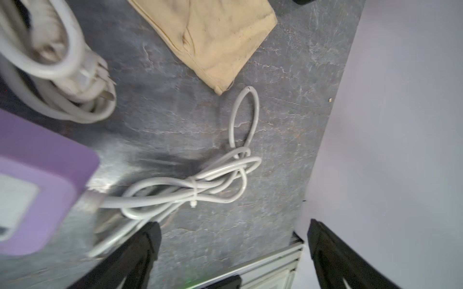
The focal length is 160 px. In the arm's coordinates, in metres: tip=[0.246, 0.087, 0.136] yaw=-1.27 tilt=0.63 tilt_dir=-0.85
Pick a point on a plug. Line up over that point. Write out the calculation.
Plug: at (87, 77)
Going straight down, the gripper lands at: (176, 165)
Offset right in the picture ≈ -0.064 m
Offset up in the picture ≈ 0.085 m
Picture right, in the arm's axes = (cos(yaw), sin(yaw)) = (cos(-1.27), sin(-1.27)) = (0.296, -0.955)
Picture up, in the arm's axes = (-sin(yaw), cos(yaw)) = (0.955, 0.296)
Move = offset right * picture right + offset up * picture up = -0.064 * (0.296, -0.955) + 0.085 * (0.955, 0.296) = (0.062, 0.086) m
Target = tip + move = (0.246, 0.087) + (0.062, 0.086) = (0.308, 0.173) m
Length of the move = sqrt(0.062^2 + 0.086^2) = 0.106 m
Lined up already (within 0.02 m)? 0.106 >= 0.02, so no
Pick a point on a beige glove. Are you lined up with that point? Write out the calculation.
Beige glove: at (213, 37)
Going straight down, the gripper lands at: (176, 165)
Offset right in the picture ≈ 0.046 m
Offset up in the picture ≈ 0.136 m
Picture right, in the arm's axes = (cos(yaw), sin(yaw)) = (cos(-1.27), sin(-1.27)) = (0.296, -0.955)
Picture up, in the arm's axes = (-sin(yaw), cos(yaw)) = (0.955, 0.296)
Move = offset right * picture right + offset up * picture up = 0.046 * (0.296, -0.955) + 0.136 * (0.955, 0.296) = (0.143, -0.004) m
Target = tip + move = (0.246, 0.087) + (0.143, -0.004) = (0.389, 0.083) m
Length of the move = sqrt(0.143^2 + (-0.004)^2) = 0.143 m
Lined up (within 0.02 m)? 0.143 >= 0.02, so no
